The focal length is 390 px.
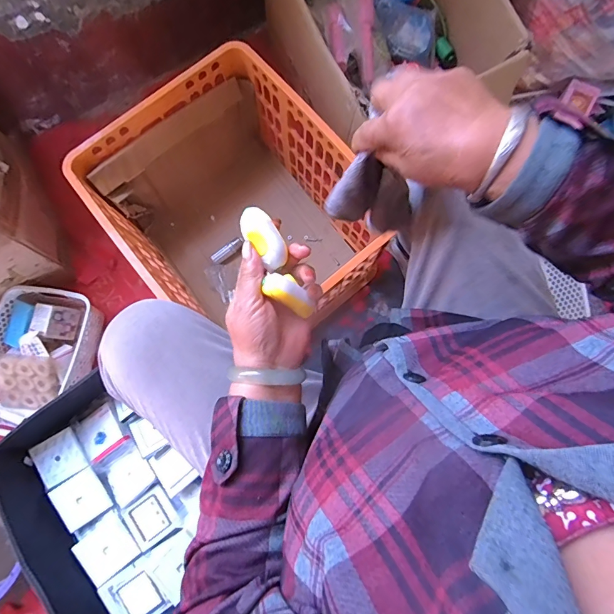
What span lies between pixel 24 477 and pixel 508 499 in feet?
2.788

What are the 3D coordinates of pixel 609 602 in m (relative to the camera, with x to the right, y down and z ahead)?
(0.114, 0.112, 0.147)

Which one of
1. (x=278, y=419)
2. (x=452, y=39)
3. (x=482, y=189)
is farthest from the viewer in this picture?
(x=452, y=39)

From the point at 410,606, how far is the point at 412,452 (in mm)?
79

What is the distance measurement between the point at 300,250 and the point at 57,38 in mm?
891

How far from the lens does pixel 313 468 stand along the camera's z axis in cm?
29.2

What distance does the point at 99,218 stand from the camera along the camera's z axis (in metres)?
0.640

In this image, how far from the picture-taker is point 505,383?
258mm

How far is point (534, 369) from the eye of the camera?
26.0 centimetres

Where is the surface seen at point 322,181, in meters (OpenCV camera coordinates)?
(0.032, -0.261, 0.807)

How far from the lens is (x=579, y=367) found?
25.2 cm

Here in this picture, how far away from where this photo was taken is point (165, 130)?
0.743 m

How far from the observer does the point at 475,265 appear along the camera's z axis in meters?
0.446

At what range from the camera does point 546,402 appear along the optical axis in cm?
22.0

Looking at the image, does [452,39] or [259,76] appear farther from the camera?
[452,39]

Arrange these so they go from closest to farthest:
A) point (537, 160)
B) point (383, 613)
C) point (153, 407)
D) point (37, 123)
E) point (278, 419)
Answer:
point (383, 613), point (537, 160), point (278, 419), point (153, 407), point (37, 123)

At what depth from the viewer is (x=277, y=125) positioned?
81.2 cm

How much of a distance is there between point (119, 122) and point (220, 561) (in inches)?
27.62

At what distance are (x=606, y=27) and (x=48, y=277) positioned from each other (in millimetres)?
1203

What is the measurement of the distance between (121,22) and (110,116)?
234mm

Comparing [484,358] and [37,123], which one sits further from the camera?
[37,123]

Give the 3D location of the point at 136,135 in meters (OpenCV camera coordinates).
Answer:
(-0.314, -0.316, 0.714)

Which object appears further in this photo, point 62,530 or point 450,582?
point 62,530
